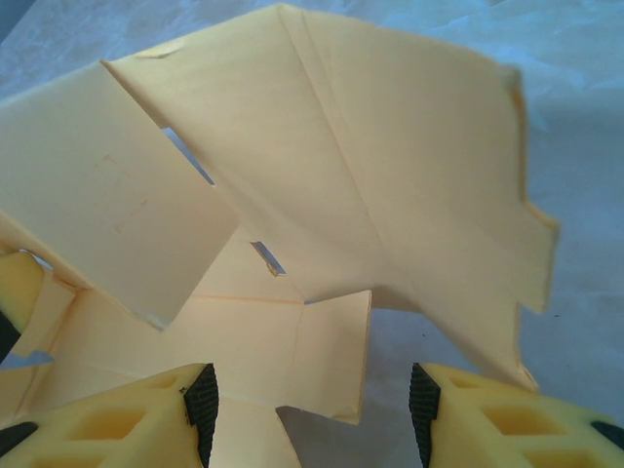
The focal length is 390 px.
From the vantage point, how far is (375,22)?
237mm

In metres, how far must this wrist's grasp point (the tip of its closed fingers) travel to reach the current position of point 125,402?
0.042

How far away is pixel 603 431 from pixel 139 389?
82 mm

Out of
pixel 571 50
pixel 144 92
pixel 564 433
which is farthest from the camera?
pixel 571 50

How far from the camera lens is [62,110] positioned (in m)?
0.079

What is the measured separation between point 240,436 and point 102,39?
1.335 feet

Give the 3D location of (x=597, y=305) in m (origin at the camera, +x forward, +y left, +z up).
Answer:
(0.130, -0.098, -0.023)

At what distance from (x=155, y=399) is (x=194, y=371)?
0.041 feet

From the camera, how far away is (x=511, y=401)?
0.230 ft

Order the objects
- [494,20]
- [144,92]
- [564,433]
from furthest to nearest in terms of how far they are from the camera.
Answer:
[494,20] > [144,92] > [564,433]

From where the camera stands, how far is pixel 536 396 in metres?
0.071

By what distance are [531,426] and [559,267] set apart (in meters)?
0.091

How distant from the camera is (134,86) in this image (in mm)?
88

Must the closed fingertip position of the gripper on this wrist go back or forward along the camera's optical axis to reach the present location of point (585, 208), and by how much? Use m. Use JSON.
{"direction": "forward", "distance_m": 0.052}

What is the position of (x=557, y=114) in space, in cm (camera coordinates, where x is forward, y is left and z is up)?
(16.6, -10.7, 5.4)

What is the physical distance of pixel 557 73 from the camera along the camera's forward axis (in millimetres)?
174

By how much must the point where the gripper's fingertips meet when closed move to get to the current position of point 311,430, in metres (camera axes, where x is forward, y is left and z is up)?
(0.054, 0.001, -0.039)

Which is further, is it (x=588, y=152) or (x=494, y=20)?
(x=494, y=20)

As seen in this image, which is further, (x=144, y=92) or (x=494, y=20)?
(x=494, y=20)

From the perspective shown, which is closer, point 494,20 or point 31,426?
point 31,426

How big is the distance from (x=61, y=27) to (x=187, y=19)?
21.6cm

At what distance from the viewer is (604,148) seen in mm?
152

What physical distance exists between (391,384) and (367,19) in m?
0.218

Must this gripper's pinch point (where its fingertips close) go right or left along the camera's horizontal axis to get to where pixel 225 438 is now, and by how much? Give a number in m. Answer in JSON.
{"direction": "left", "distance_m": 0.035}

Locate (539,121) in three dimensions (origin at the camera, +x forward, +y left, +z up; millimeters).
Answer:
(167, -100, 51)

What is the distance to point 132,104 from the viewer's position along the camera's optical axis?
0.090 metres

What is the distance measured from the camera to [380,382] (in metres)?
0.146
